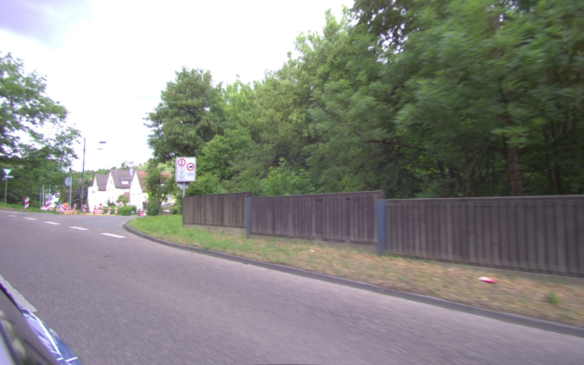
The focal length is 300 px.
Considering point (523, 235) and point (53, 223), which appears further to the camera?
point (53, 223)

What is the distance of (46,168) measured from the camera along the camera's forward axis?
32306mm

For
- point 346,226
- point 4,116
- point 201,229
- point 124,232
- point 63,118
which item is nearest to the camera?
point 346,226

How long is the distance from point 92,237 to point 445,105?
10.5 meters

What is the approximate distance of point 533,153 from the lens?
13.5 m

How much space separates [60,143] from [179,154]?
53.2 feet

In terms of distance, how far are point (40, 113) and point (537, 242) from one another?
43422mm

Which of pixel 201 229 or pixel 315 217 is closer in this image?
pixel 315 217

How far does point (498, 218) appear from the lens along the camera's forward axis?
4.29m

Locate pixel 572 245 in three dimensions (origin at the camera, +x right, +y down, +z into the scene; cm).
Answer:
(353, 77, 375)

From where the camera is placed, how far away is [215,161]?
27.2 m

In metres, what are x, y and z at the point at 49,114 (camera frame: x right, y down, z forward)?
(-26.37, -7.20, 33.62)

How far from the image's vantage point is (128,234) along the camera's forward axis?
416 inches

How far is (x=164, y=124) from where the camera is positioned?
1171 inches

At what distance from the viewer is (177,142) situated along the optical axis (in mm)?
27758

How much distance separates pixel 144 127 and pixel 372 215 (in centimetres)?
3168

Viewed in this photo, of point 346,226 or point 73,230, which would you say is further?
point 73,230

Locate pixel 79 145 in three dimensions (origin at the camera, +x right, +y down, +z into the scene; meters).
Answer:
(-24.44, -4.16, 35.75)

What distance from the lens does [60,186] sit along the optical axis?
31.4 metres

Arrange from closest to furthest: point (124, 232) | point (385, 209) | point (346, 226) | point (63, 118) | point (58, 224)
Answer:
point (385, 209) < point (346, 226) < point (124, 232) < point (58, 224) < point (63, 118)

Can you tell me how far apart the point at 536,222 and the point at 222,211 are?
7.41 m

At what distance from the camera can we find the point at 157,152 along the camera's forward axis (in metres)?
33.4

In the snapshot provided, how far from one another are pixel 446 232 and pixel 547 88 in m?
3.72
